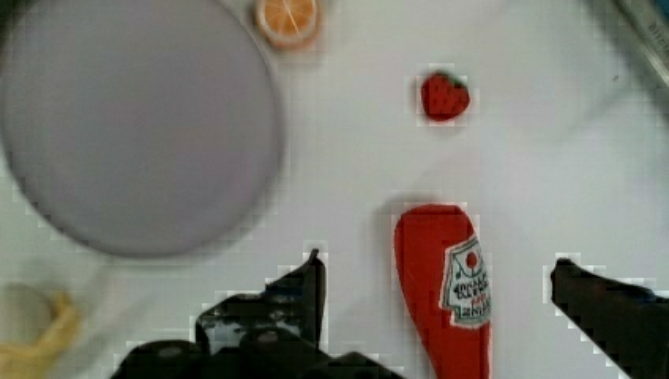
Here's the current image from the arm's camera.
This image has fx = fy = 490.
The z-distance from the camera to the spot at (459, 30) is 41.9 centimeters.
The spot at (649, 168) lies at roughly 42.6 centimeters from the camera.
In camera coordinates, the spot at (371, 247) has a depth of 42.5 centimeters.
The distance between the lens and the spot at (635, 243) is 42.8 centimeters.
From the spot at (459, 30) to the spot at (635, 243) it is 24.1 centimeters.
